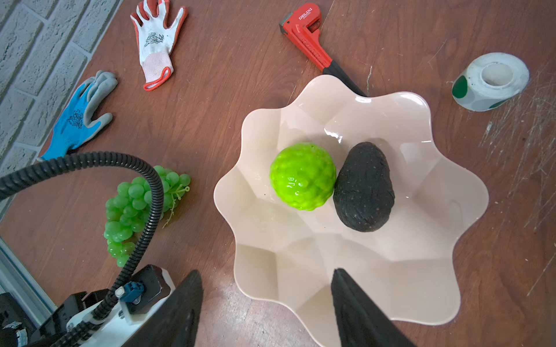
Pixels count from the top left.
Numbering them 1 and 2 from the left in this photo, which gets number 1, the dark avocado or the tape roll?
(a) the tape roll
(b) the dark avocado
b
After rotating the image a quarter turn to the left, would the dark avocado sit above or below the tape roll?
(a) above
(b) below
b
